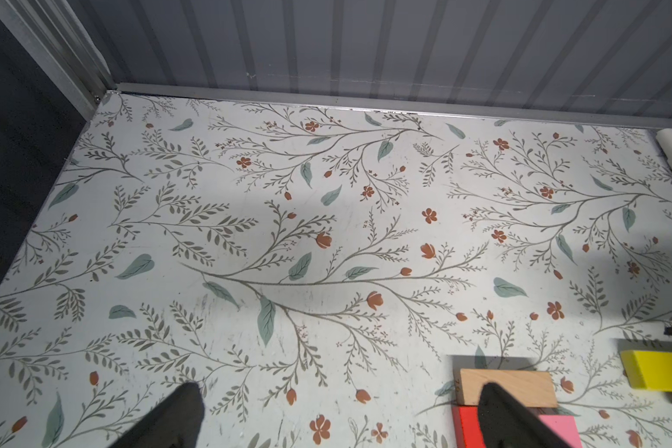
> To drag the pink block seen at (562,424) away from the centre of the photo, which way should it be pulled, left or right? Answer in JSON.
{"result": "right"}
> If the gripper's shell got scuffed by the yellow block seen at (657,371), which side, left or right in the camera's view, would the scuff most likely be on? Answer in JSON.
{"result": "right"}
